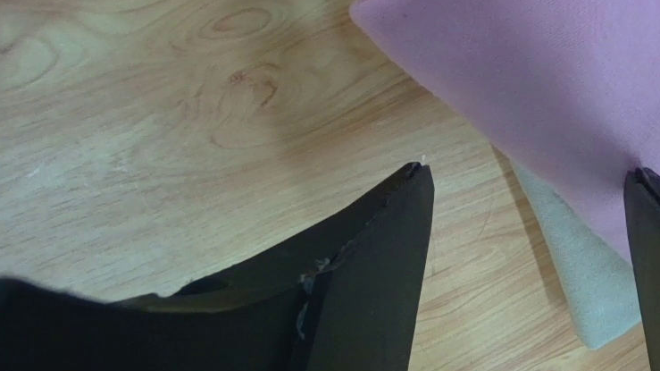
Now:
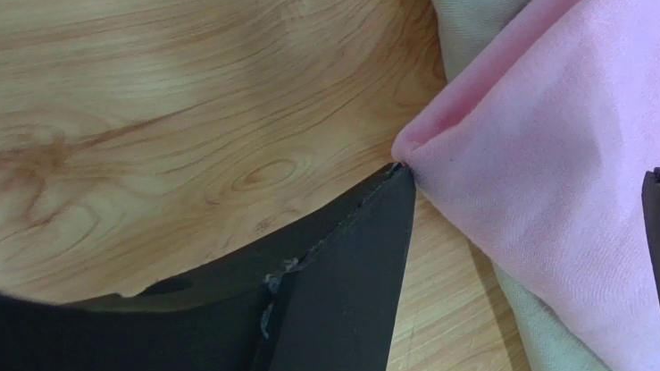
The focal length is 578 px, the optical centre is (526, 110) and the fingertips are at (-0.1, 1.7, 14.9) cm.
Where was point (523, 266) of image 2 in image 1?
[527, 152]
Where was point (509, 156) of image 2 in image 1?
[482, 18]
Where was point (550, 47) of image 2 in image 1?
out of view
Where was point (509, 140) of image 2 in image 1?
out of view
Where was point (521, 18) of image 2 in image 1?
out of view
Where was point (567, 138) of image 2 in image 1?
out of view
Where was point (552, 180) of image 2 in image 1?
[543, 51]
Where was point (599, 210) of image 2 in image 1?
[612, 96]
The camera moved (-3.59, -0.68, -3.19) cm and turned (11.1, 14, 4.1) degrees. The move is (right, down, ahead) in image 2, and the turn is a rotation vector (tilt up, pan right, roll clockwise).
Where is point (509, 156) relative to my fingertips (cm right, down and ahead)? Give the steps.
Match in image 1: (482, 18)
Lens distortion: small
Without the rotation = (482, 18) rotated by (-11.1, -14, -4.1) degrees = (333, 138)
Disparity in x = 333 - 509 = -176 px
Pixels from centre = 333 - 526 = -193 px
Depth = (focal length * move right - pixels from centre * move ahead) / disparity = (578 * (-3.59) - (-193) * (-3.19)) / (-176) = (-2075.02 - 615.67) / (-176) = -2690.69 / (-176) = 15.3 cm
Right of the camera = (x - centre x) * depth / focal length = (509 - 526) * 15.3 / 578 = -0.5 cm
Down from the camera = (y - centre y) * depth / focal length = (156 - 110) * 15.3 / 578 = 1.2 cm
From the fingertips = (right, down, depth) - fingertips = (-0.5, 1.2, 15.3) - (-0.1, 1.7, 14.9) = (-0.4, -0.5, 0.4) cm
Between the fingers? maybe
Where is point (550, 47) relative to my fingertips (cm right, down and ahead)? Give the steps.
Match in image 1: out of view, so can't triangulate
Depth: about 14.9 cm
Right of the camera = (x - centre x) * depth / focal length = (550 - 526) * 14.9 / 578 = 0.6 cm
Down from the camera = (y - centre y) * depth / focal length = (47 - 110) * 14.9 / 578 = -1.6 cm
From the fingertips = (right, down, depth) - fingertips = (0.6, -1.6, 14.9) - (-0.1, 1.7, 14.9) = (0.7, -3.3, 0.0) cm
Between the fingers? no
